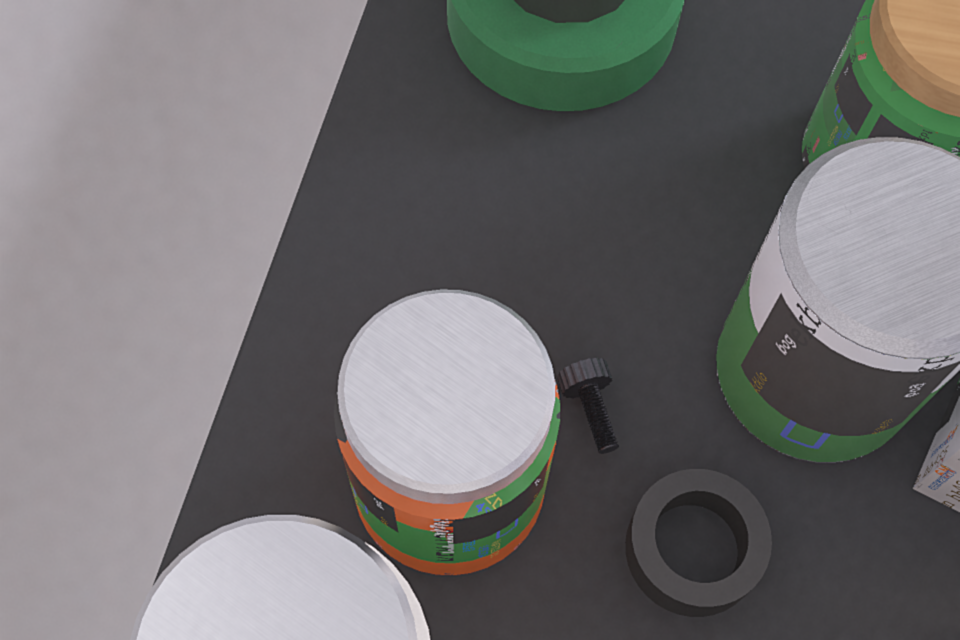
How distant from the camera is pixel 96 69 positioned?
702 millimetres

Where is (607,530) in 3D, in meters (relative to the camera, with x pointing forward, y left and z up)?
(0.449, -0.045, -0.075)

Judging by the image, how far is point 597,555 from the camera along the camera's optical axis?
446 mm

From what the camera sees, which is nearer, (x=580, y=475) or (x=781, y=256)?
(x=781, y=256)

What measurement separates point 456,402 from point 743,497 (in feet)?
0.42

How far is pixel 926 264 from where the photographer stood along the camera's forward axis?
0.37 m

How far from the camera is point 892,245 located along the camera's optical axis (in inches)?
14.68

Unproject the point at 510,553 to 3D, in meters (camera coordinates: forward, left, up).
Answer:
(0.446, -0.011, -0.082)

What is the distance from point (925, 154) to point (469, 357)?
15.3cm

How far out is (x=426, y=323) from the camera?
1.214 feet

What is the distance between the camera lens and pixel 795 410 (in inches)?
16.63

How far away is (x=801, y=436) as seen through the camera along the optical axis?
0.44 meters

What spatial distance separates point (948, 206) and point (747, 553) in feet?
0.44

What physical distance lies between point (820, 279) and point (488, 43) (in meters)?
0.18

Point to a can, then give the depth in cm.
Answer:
(849, 303), 36.5 cm

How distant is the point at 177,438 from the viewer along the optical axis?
1.01 m

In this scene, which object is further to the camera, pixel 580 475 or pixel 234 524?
pixel 580 475
